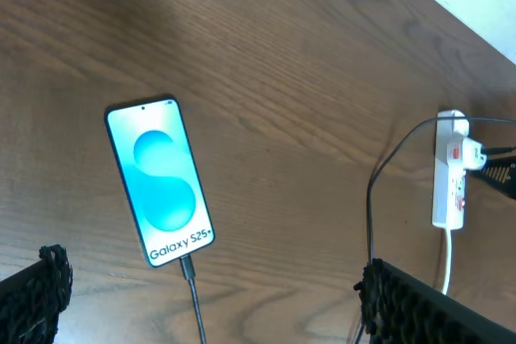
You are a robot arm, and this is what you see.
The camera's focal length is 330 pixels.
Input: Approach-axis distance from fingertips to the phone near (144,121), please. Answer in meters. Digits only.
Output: 0.227
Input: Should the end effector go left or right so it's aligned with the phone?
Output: left
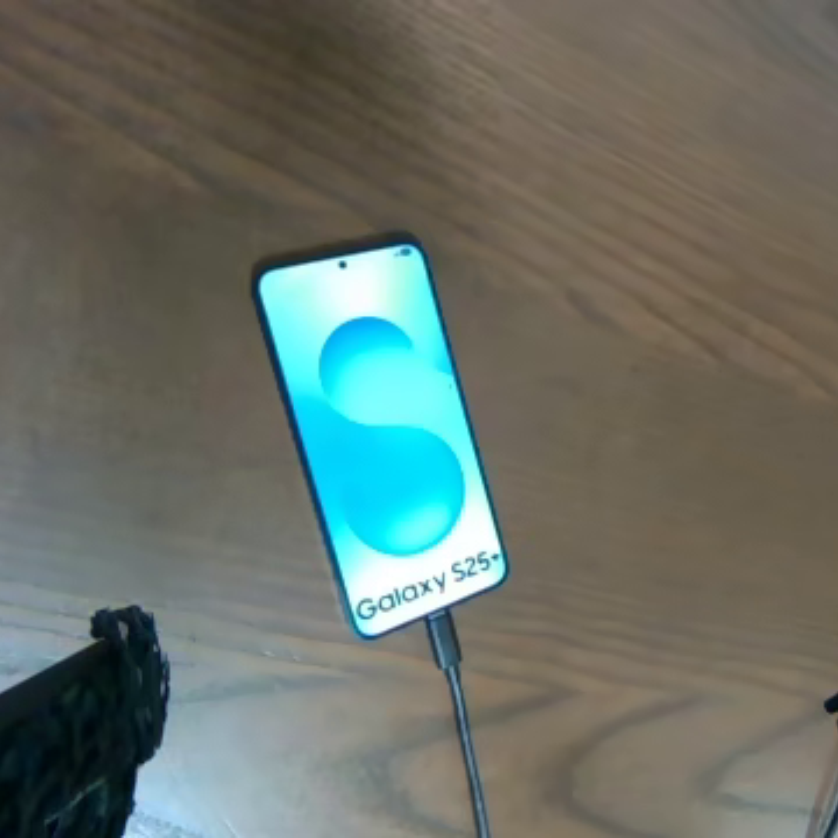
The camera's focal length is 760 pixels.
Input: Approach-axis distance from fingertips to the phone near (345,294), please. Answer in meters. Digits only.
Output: 0.228
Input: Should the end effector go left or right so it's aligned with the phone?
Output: left
